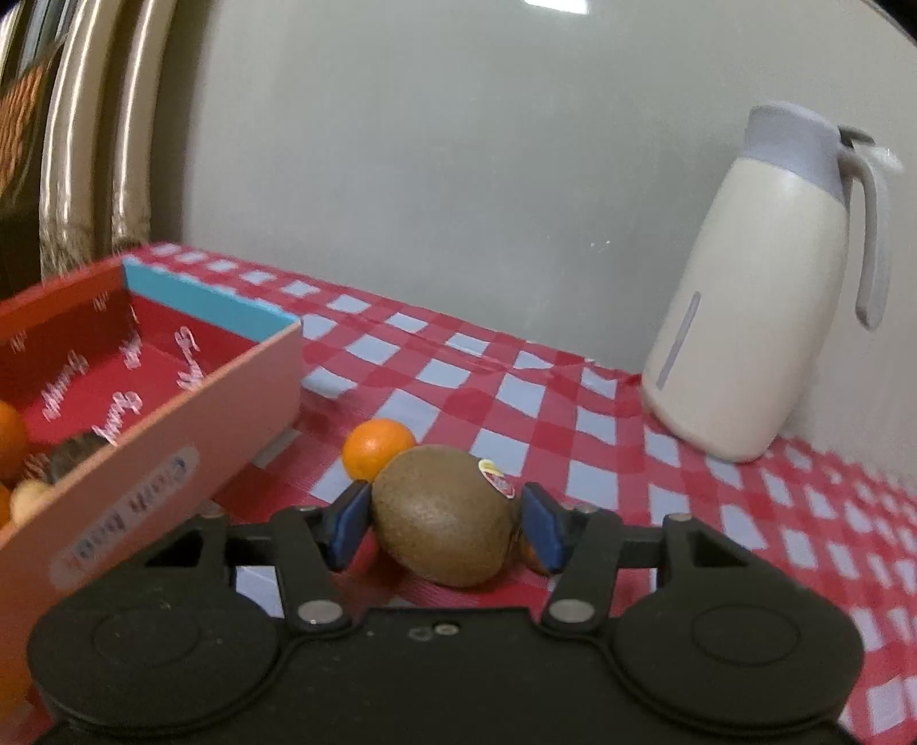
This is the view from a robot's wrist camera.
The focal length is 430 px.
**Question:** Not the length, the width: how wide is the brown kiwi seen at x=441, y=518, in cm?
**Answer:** Just about 4.9 centimetres.

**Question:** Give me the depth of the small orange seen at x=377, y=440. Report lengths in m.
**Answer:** Around 0.179 metres.

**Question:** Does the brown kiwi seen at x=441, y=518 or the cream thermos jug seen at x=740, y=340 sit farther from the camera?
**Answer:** The cream thermos jug.

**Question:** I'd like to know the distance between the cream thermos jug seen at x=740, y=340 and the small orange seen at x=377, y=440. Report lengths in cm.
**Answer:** ~23.6 centimetres

